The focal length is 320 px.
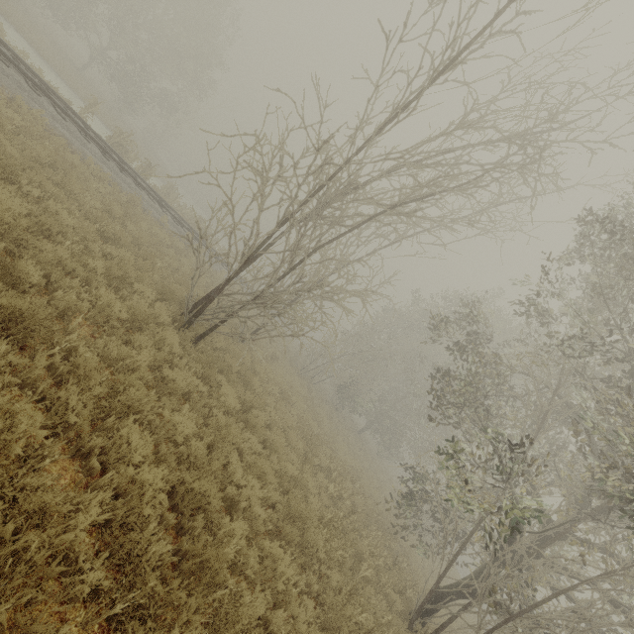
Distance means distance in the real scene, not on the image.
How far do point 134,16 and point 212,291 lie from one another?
32.1 metres

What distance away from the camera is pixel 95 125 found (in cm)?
2245

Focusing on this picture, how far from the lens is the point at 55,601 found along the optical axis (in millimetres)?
2791

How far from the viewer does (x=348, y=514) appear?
395 inches

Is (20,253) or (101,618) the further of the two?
(20,253)

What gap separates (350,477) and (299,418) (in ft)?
10.5

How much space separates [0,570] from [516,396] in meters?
14.0

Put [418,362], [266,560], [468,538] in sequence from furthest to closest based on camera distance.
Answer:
[418,362]
[468,538]
[266,560]

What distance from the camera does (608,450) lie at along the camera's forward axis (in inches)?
364

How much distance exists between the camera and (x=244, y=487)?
19.4ft

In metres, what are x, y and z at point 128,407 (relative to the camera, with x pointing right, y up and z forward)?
(-2.83, -1.36, 4.75)

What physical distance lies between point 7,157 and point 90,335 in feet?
14.3

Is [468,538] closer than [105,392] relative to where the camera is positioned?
No

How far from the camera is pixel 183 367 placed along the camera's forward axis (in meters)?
7.47

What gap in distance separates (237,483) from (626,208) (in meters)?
13.4

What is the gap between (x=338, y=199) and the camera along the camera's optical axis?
8.67 meters

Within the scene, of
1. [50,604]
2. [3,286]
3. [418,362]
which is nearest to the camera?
[50,604]

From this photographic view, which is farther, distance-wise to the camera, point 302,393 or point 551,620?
point 302,393

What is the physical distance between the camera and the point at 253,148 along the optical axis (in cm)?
669

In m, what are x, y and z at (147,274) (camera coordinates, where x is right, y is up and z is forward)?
(-4.52, 1.12, 8.44)

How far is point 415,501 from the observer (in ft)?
43.2
